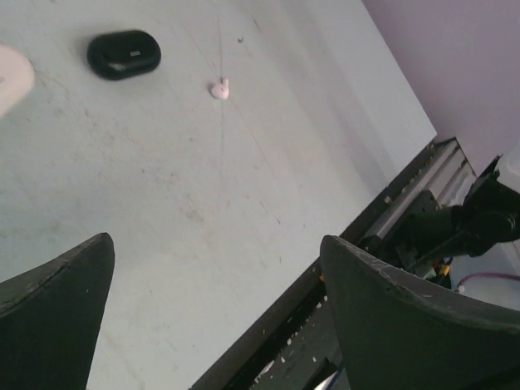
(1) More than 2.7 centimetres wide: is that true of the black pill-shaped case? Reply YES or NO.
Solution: YES.
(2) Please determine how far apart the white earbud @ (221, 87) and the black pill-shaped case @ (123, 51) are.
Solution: 10.5 centimetres.
